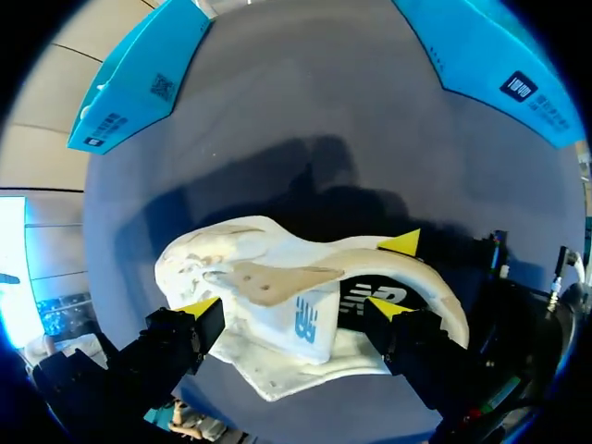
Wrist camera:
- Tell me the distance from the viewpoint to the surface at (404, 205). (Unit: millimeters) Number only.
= 168
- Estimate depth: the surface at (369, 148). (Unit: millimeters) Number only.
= 175
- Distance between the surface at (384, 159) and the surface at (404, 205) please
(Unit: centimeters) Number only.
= 5.0
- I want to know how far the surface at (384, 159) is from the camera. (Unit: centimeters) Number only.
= 17.2
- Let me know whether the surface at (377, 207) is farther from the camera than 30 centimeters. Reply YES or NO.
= NO
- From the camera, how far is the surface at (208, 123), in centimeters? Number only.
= 22.0
